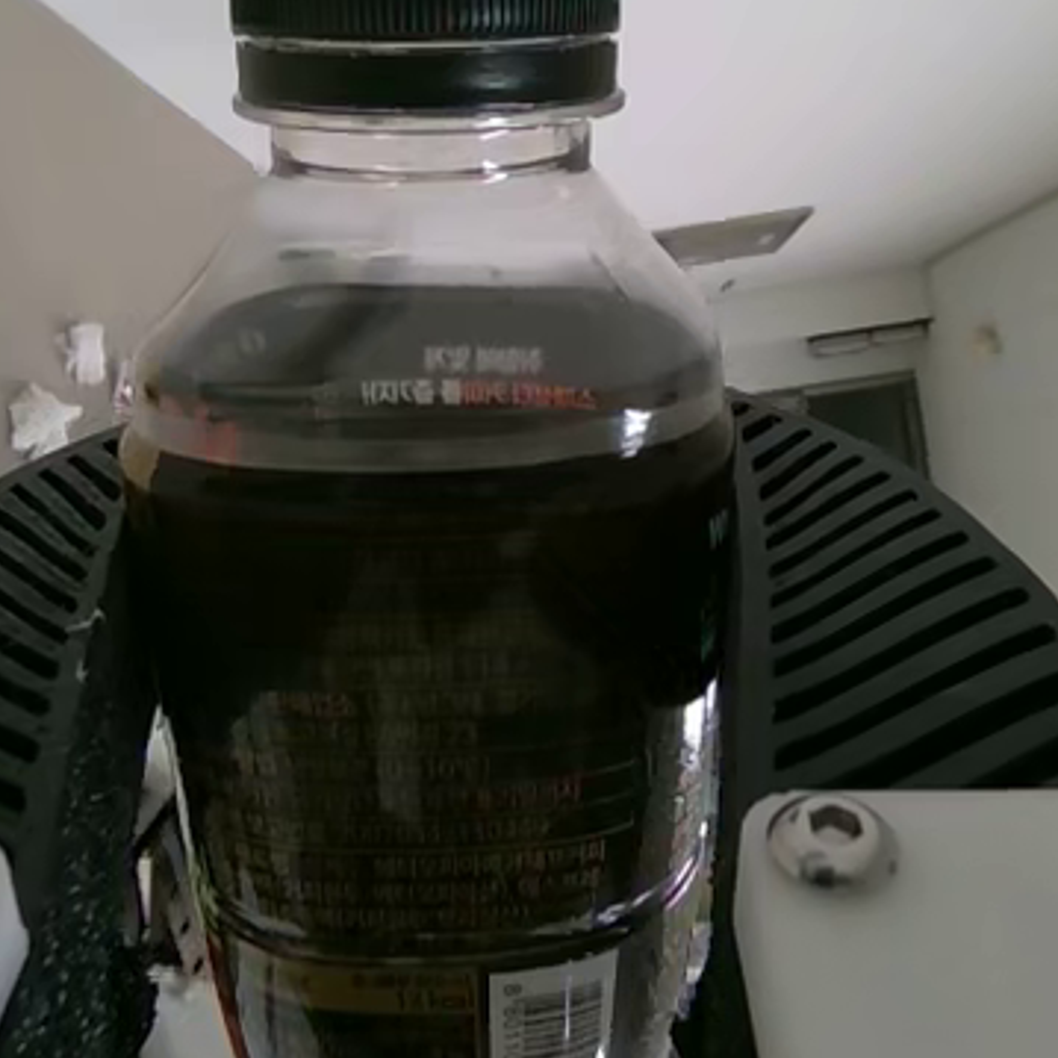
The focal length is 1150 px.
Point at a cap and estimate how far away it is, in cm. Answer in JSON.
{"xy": [369, 10], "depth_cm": 9.8}
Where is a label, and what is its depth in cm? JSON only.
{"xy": [552, 1012], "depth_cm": 11.2}
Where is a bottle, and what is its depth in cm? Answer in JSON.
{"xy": [428, 440], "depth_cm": 9.5}
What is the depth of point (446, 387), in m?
0.097
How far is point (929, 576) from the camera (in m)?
0.096
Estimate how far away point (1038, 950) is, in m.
0.062
